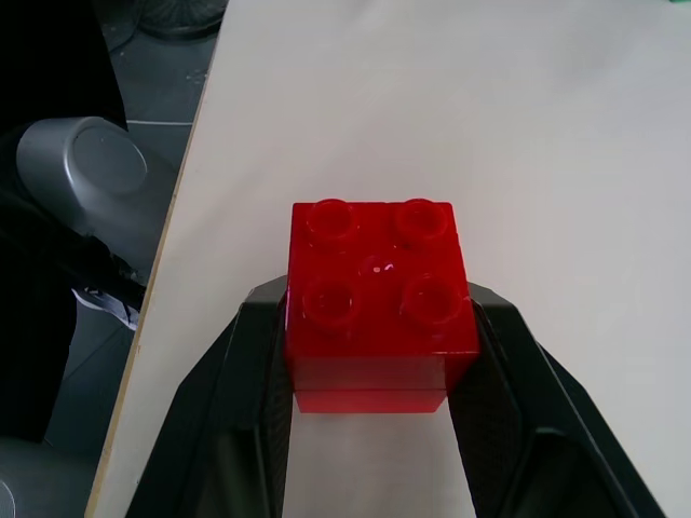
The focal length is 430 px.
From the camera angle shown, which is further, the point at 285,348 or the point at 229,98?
the point at 229,98

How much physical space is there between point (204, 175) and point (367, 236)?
0.320 feet

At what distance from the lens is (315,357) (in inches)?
2.72

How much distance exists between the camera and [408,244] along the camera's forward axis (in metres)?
0.079

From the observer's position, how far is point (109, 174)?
0.306 m

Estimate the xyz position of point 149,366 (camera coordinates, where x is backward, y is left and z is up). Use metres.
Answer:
(-0.115, 0.052, -0.029)

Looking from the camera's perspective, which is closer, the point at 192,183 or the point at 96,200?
the point at 192,183

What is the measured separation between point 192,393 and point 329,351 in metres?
0.022

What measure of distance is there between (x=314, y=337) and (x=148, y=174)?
308mm

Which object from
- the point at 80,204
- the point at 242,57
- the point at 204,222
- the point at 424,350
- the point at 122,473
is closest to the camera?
the point at 424,350

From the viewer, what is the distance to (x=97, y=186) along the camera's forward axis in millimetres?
298

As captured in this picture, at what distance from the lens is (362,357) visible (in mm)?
69

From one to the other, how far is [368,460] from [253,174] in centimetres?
10.7

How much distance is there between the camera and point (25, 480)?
0.226m

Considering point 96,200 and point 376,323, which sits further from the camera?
point 96,200

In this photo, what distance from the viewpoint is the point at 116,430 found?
0.107 meters

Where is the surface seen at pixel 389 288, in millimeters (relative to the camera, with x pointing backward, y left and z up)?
(-75, -9, -5)

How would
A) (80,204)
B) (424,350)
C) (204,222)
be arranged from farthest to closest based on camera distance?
1. (80,204)
2. (204,222)
3. (424,350)

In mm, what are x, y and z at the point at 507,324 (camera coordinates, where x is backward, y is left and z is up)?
(-72, -29, -11)

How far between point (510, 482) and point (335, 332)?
33 mm

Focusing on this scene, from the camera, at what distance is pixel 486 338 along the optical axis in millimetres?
70

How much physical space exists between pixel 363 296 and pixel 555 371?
3.2 cm

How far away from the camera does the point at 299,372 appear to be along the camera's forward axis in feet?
0.246
